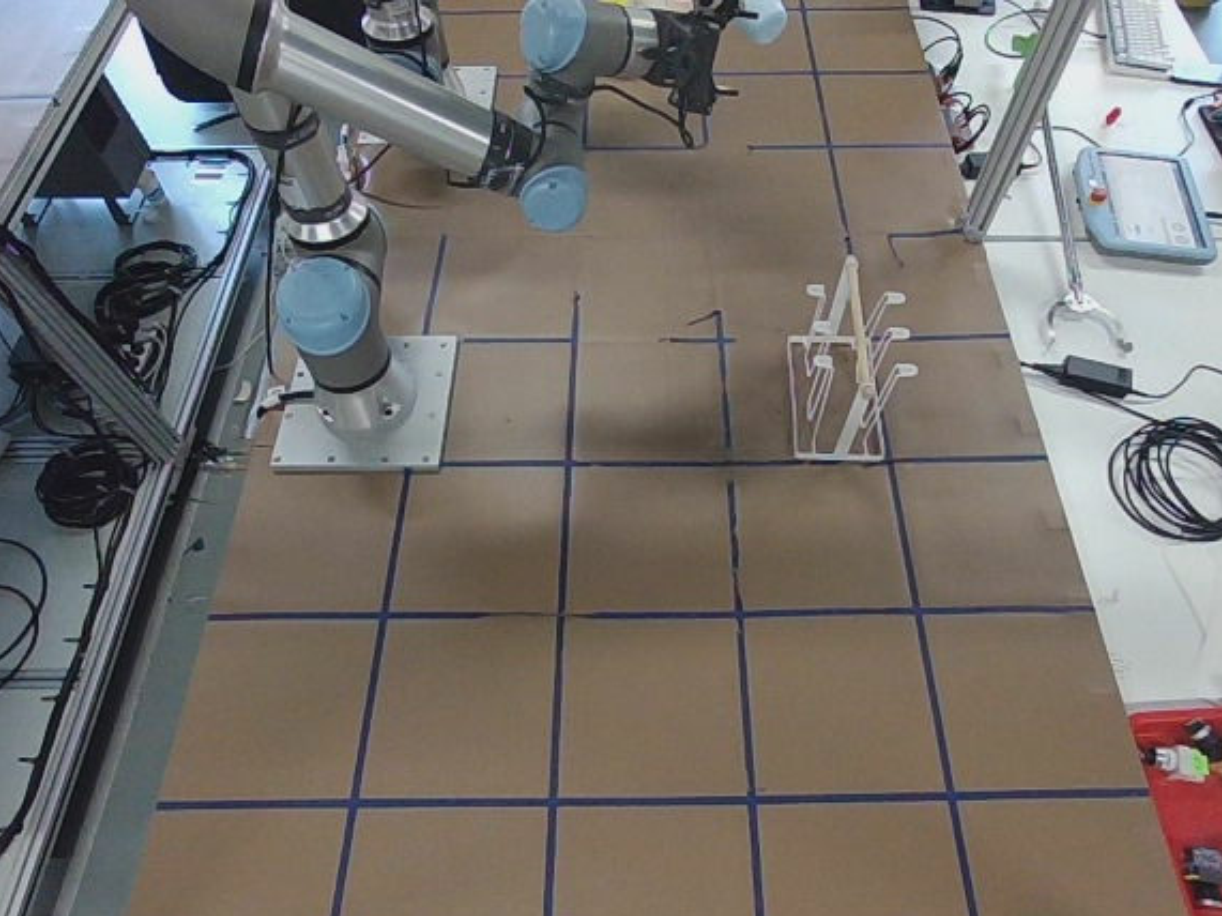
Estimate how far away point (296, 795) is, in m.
0.951
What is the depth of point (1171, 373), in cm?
134.7
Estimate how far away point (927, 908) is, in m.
0.885
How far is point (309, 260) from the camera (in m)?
1.051
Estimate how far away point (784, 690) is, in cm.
100.8
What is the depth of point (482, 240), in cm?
141.4
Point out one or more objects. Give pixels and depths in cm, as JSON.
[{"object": "black power adapter", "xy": [1088, 371], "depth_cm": 133.0}, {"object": "white wire cup rack", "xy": [833, 414], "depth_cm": 120.2}, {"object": "teach pendant tablet", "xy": [1133, 204], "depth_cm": 151.7}, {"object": "aluminium frame post", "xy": [1062, 41], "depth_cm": 109.9}, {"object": "coiled black cable", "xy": [1180, 478], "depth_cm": 123.3}, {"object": "grey claw tool", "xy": [1075, 302], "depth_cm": 140.9}]
